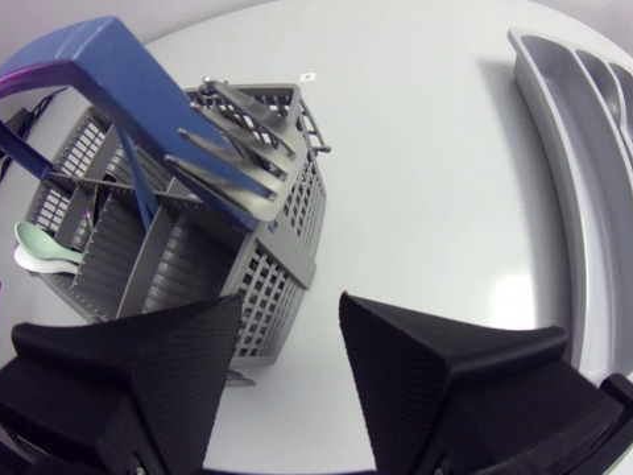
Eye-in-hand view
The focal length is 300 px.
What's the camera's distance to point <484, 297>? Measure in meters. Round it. 0.20 meters
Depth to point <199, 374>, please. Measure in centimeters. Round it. 7 centimeters
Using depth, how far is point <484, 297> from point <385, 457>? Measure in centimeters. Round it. 16 centimeters
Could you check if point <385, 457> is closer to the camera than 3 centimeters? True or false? false
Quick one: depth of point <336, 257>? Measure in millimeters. 229 millimeters
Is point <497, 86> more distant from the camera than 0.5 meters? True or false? false
